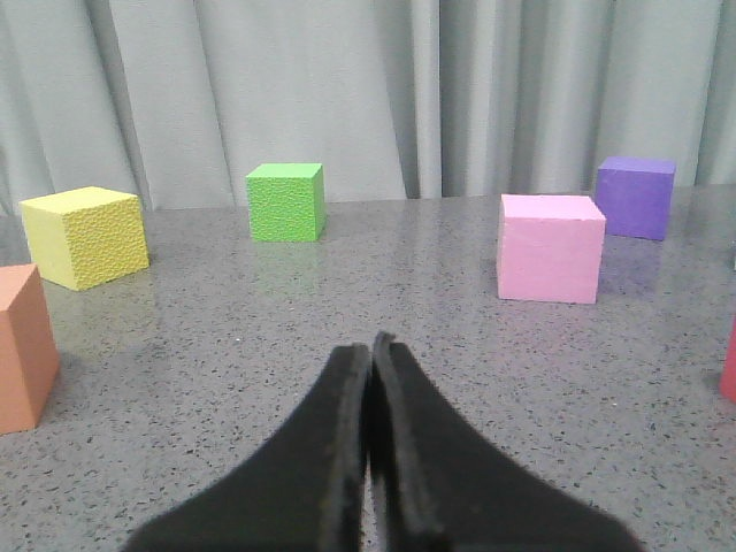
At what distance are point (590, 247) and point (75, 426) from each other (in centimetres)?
30.8

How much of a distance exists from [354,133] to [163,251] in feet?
0.825

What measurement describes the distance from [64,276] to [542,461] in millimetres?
352

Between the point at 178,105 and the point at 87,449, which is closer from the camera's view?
the point at 87,449

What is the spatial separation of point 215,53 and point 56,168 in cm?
20.6

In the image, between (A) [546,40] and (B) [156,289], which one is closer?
(B) [156,289]

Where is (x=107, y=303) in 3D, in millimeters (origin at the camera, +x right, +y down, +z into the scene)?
(-182, 37, 394)

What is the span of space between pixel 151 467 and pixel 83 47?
483mm

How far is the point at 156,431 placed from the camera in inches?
10.22

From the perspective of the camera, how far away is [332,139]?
2.082ft

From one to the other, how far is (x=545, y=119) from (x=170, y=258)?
44.5 centimetres

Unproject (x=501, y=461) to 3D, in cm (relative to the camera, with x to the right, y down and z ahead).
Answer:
(1.7, 2.7, 7.3)

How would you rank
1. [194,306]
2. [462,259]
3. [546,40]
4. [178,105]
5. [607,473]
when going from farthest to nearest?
[546,40]
[178,105]
[462,259]
[194,306]
[607,473]

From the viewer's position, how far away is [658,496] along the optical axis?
0.715 feet

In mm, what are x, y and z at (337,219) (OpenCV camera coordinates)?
(-33, -32, 582)

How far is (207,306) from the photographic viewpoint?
0.387 meters

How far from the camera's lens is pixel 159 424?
265 millimetres

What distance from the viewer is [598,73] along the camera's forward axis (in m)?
0.663

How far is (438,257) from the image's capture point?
468 mm

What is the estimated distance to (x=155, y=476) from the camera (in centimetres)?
23.2

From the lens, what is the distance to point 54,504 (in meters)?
0.219

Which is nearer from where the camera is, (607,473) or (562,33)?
(607,473)

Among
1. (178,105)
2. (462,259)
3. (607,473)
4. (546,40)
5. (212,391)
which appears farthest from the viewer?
(546,40)
